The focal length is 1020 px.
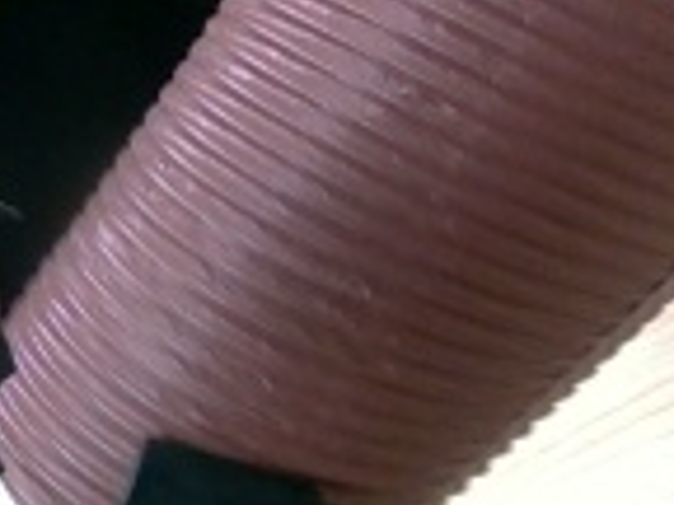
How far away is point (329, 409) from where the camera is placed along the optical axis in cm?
12.8

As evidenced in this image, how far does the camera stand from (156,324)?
13.2 cm

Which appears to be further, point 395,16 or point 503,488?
point 503,488

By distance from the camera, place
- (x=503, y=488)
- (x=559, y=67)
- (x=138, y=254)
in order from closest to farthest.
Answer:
(x=559, y=67) < (x=138, y=254) < (x=503, y=488)

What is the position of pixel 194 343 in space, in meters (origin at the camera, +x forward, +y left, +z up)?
(0.130, 0.017, -0.011)

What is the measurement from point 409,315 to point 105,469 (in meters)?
0.044

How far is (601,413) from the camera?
37.2cm

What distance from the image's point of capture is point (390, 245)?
0.401 feet

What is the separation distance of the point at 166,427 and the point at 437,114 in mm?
52

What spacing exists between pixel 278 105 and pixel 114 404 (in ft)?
0.143

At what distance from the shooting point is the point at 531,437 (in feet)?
1.355

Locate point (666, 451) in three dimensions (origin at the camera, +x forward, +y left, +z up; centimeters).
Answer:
(33.3, -10.8, -6.4)

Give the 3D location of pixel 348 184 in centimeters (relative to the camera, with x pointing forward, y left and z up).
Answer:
(12.1, -0.2, 0.8)

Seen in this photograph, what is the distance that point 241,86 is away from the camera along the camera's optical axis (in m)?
0.129

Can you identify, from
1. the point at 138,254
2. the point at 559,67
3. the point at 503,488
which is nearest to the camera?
the point at 559,67

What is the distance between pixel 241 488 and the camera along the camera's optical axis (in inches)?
4.95

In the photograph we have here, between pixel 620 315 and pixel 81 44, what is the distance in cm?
128.3

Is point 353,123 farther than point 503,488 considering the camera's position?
No

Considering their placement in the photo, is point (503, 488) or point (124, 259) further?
point (503, 488)

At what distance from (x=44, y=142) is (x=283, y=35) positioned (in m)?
1.206

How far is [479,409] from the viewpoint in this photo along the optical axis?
5.29 inches

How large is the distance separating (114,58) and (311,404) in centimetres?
127.8

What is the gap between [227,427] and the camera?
0.130m
